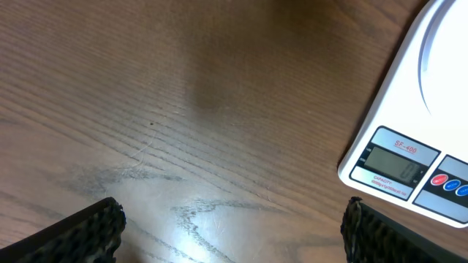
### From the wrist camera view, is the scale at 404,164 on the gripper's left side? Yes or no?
No.

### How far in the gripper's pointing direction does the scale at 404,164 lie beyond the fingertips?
Roughly 109 millimetres.

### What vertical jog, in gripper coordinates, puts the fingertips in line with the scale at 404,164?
49 millimetres down.

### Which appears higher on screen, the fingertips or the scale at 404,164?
The scale at 404,164.

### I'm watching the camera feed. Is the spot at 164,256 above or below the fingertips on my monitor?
Below.

